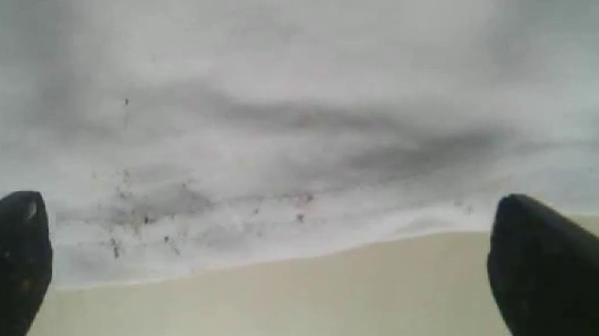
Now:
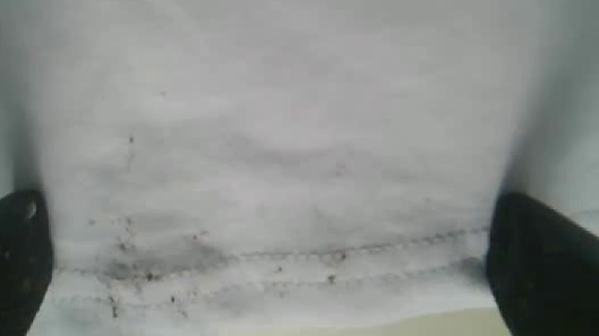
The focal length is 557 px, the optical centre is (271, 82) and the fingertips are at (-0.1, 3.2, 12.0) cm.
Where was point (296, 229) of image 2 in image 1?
[270, 175]
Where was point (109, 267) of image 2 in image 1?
[110, 214]
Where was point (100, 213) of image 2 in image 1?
[100, 168]
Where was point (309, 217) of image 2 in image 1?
[281, 164]
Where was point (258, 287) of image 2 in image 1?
[239, 227]
